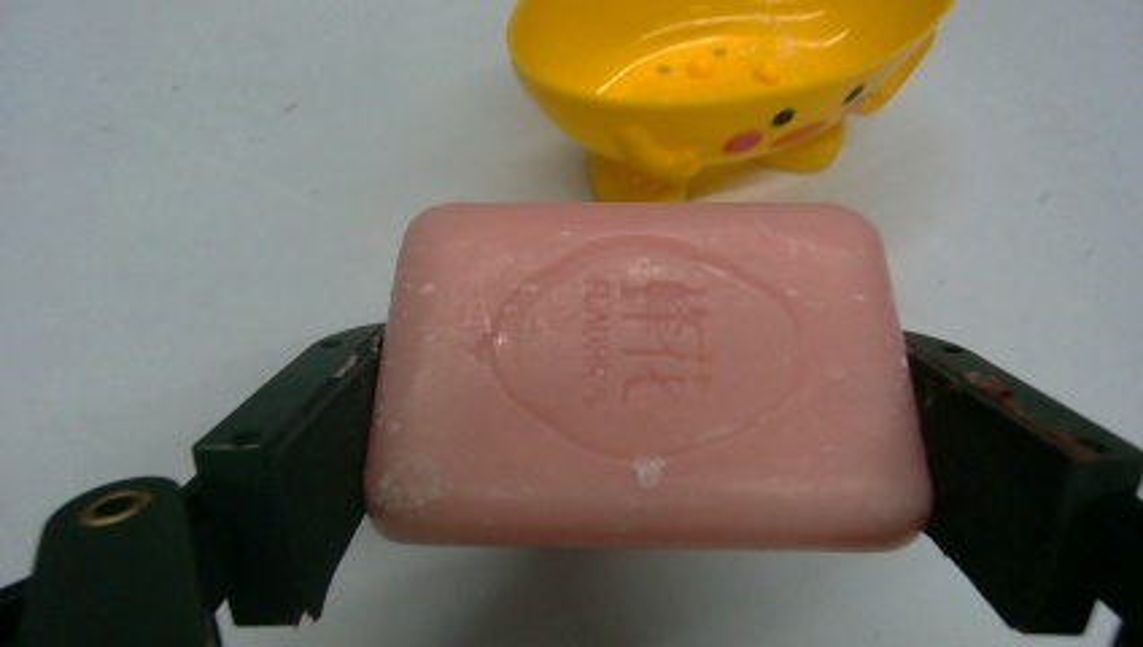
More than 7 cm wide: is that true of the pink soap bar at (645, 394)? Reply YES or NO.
NO.

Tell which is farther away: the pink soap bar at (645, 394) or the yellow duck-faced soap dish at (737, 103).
The yellow duck-faced soap dish, by depth.

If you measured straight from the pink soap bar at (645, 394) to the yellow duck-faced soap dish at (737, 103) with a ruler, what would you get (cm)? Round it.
approx 8 cm

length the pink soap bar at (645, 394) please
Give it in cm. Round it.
It's 7 cm long.

